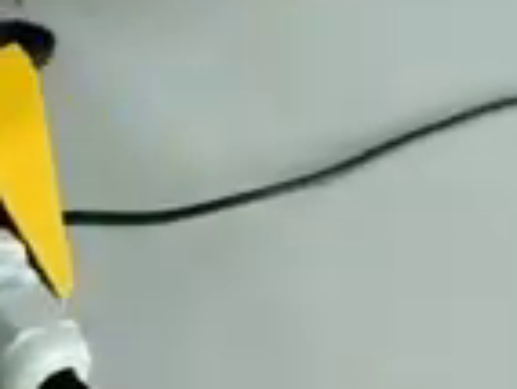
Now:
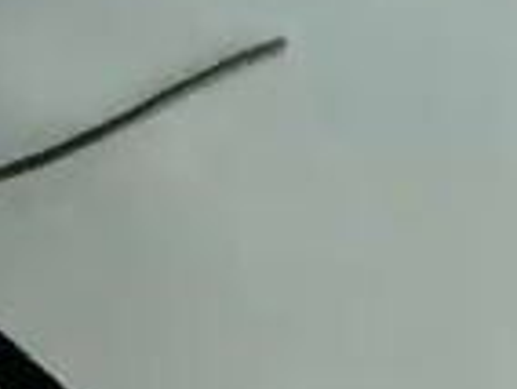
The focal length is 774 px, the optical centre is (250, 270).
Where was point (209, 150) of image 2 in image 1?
[337, 246]
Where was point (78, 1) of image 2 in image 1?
[236, 57]
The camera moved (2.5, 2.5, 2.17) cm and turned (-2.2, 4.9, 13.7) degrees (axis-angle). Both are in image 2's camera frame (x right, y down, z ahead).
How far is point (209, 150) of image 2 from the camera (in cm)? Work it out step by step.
In image 1: (337, 246)
Lens distortion: small
Corrected for the turn = (337, 246) rotated by (2.2, -4.9, -13.7) degrees = (260, 205)
Disparity in y = 205 - 150 = 55 px
Pixels from centre = 205 - 270 = -65 px
Depth = (focal length * move down - pixels from centre * move ahead) / disparity = (774 * 2.5 - (-65) * 2.17) / 55 = (1935 - (-141.05)) / 55 = 2076.05 / 55 = 37.7 cm
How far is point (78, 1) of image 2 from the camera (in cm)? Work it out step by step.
In image 1: (236, 57)
Lens distortion: too large to triangulate
Depth by eye ~ 47.8 cm
